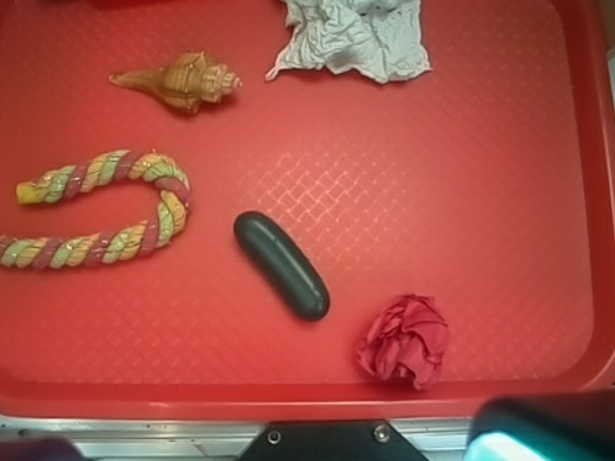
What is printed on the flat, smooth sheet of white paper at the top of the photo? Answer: The whitish piece at the top is crumpled rather than flat and smooth, and no print is plain to see on it.
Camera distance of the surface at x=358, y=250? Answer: 27.6 cm.
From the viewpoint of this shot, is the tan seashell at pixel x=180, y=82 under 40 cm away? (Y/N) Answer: Y.
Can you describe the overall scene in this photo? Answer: A shiny tray with a textured surface holds a handful of scattered objects. Among them are a spiral shell, a twisted striped cord, a smooth rounded cylinder and some crumpled pieces of material. Parts of what looks like a gripper show along the bottom edge.
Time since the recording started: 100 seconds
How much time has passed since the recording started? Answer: 100 seconds
